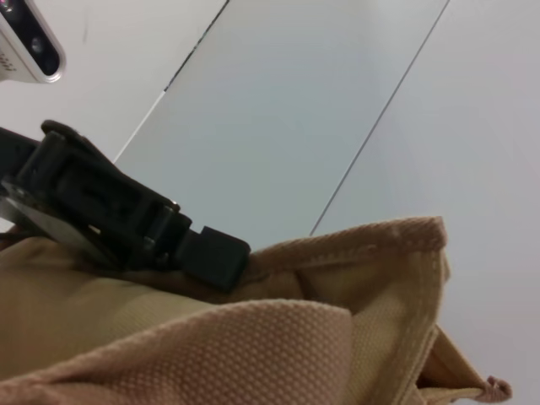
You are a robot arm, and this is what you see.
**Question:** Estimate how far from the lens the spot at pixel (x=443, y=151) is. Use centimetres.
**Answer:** From the lens, the spot at pixel (x=443, y=151) is about 62.5 centimetres away.

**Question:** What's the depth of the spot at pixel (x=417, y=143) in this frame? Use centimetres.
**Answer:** From the lens, the spot at pixel (x=417, y=143) is about 64.5 centimetres away.

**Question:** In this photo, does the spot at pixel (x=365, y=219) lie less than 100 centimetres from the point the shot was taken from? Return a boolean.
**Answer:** true

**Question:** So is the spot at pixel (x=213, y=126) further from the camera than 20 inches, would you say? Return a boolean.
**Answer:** true

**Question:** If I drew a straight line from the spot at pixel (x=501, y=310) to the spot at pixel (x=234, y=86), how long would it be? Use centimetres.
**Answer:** The vector from the spot at pixel (x=501, y=310) to the spot at pixel (x=234, y=86) has a length of 51.7 centimetres.

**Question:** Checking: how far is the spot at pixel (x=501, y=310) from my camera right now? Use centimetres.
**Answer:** The depth of the spot at pixel (x=501, y=310) is 52.3 centimetres.

